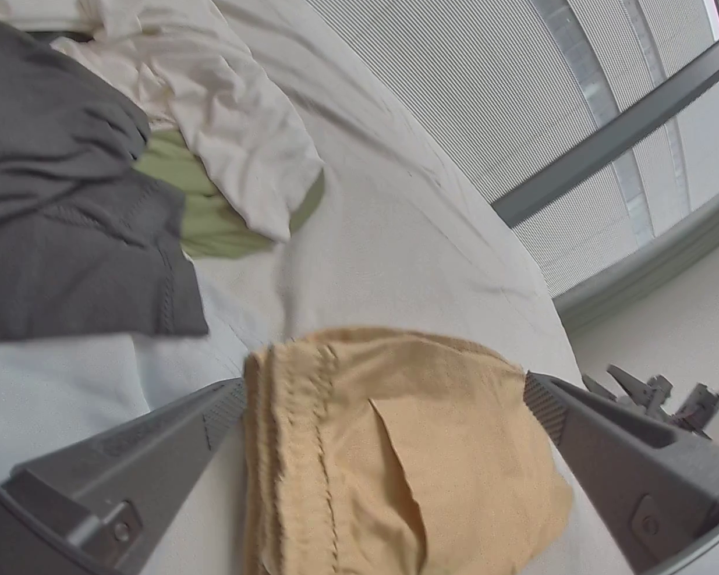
Pixel (510,254) appears at a camera distance of 0.95 m.
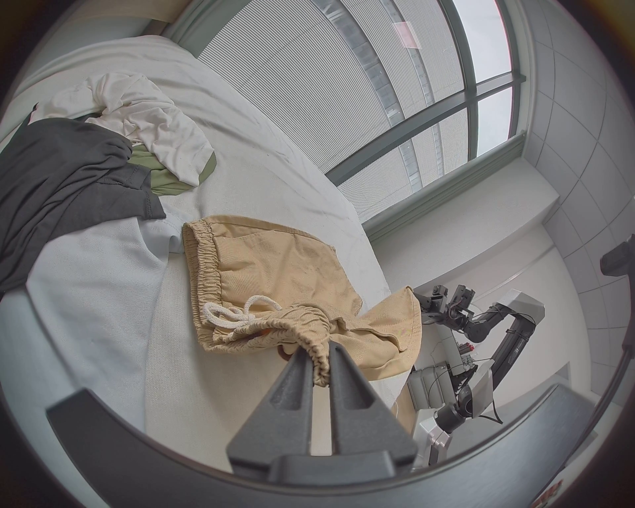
Pixel (216,268) appears at a camera distance of 0.19 m.
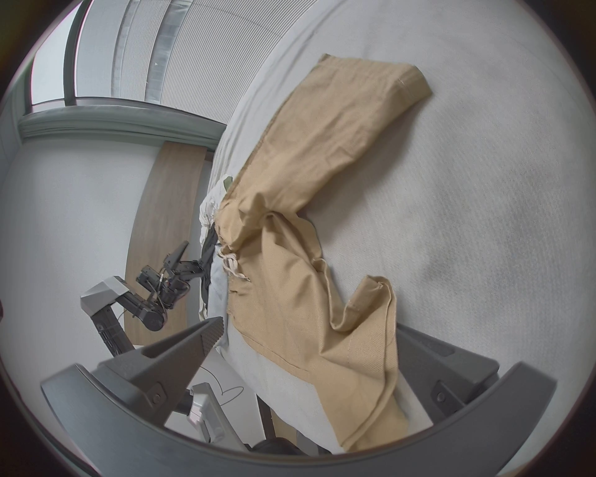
Pixel (312,156) appears at a camera distance of 0.13 m.
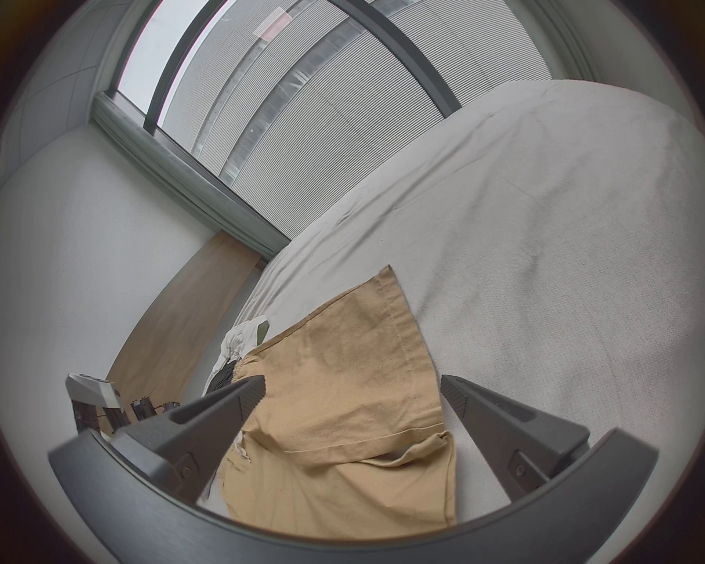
Pixel (474,338) appears at a camera distance of 0.14 m.
